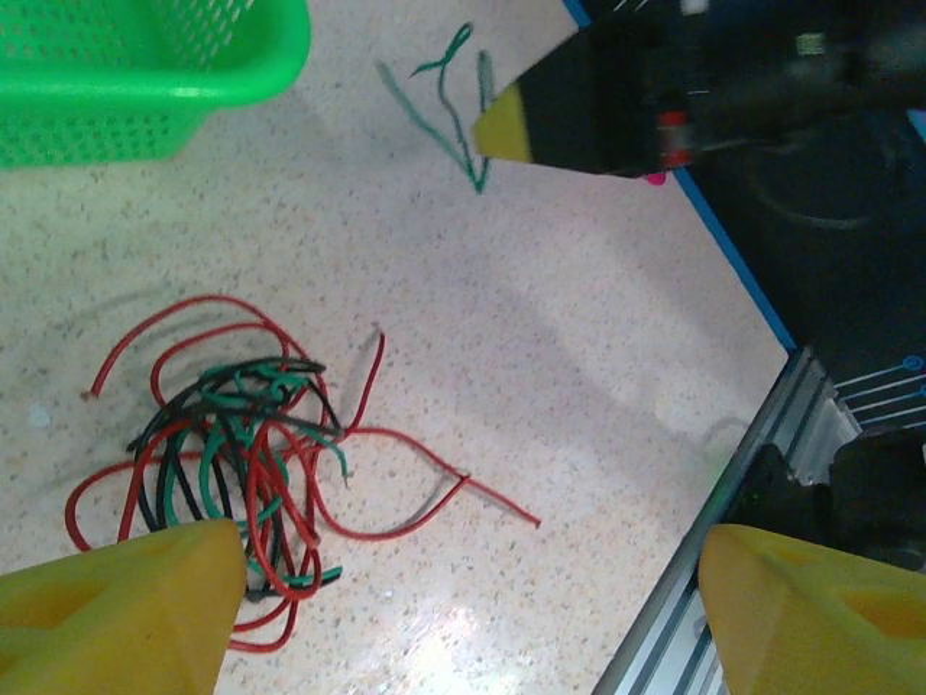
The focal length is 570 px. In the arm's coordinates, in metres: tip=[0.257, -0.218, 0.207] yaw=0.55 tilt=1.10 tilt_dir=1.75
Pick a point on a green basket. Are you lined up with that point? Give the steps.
Green basket: at (107, 80)
Spot straight below the gripper: (202, 610)
Offset right in the image ≈ -0.089 m
Offset up in the image ≈ 0.157 m
Image right, in the arm's axes = (cos(yaw), sin(yaw)) = (cos(0.55), sin(0.55)) = (0.853, 0.523)
Image up, in the arm's axes = (-sin(yaw), cos(yaw)) = (-0.523, 0.853)
Move = offset right × image right + offset up × image up = -0.089 × (0.853, 0.523) + 0.157 × (-0.523, 0.853) = (-0.158, 0.087) m
Target = tip + move = (0.257, -0.218) + (-0.158, 0.087) = (0.099, -0.131) m
Distance to move = √((-0.158)² + 0.087²) = 0.180 m
Lined up (within 0.02 m)? 0.180 ≥ 0.02, so no
